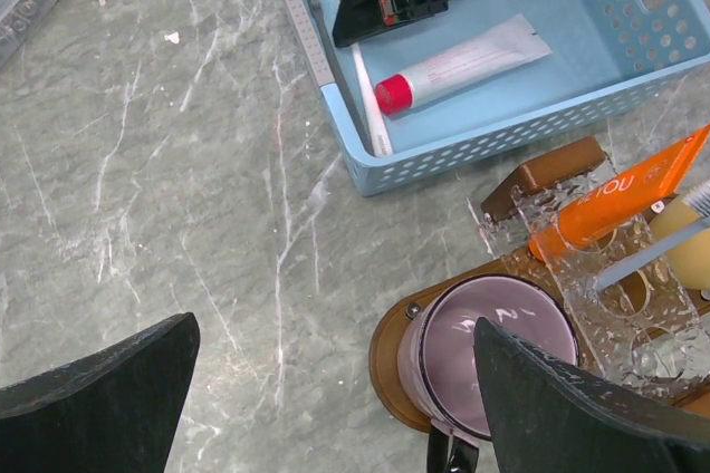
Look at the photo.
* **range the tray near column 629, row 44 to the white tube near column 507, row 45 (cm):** 11
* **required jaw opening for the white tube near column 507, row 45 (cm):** 3
